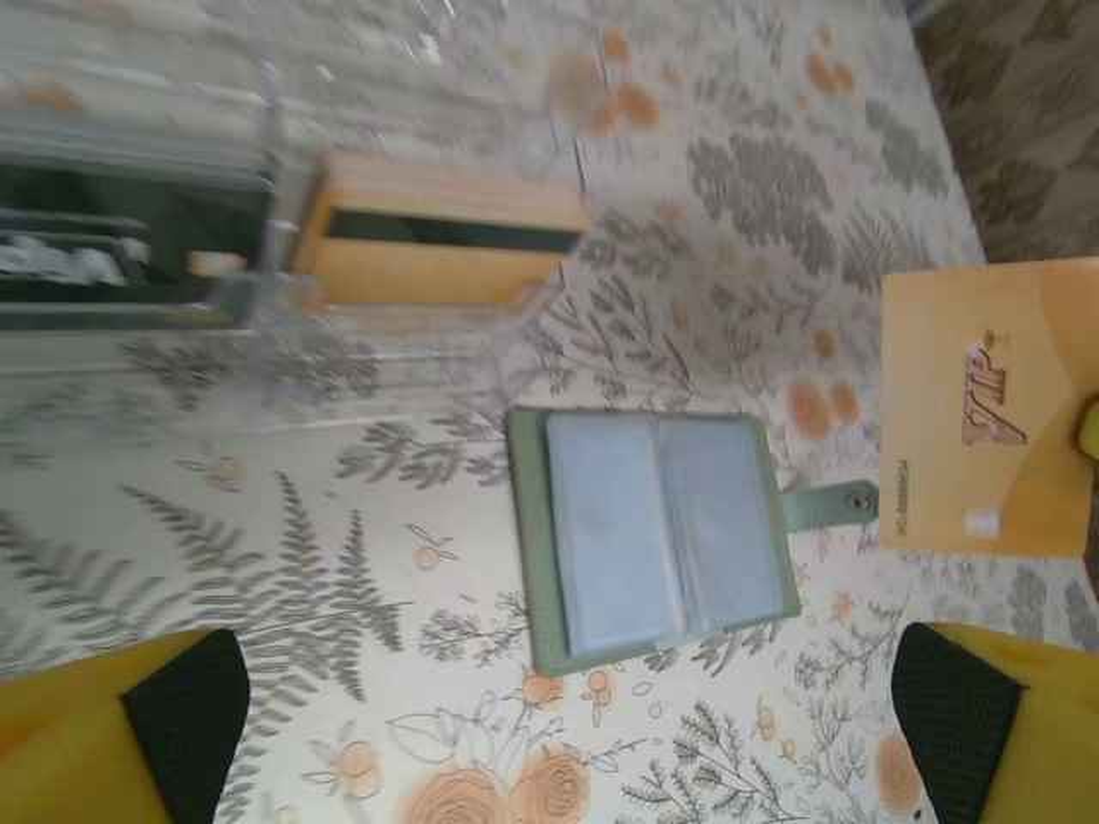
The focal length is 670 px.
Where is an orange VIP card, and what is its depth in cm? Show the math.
Pixel: (989, 347)
Edges: (986, 551), (992, 266)
Span in pixels = √((992 − 986)² + (551 − 266)²) = 285 px
Real span ≈ 8.2 cm
Distance from the camera = focal length × real span ÷ span in pixels = 670 × 8.2 ÷ 285 = 19.3 cm
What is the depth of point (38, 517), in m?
0.179
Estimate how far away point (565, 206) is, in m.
0.216
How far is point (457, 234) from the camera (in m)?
0.202
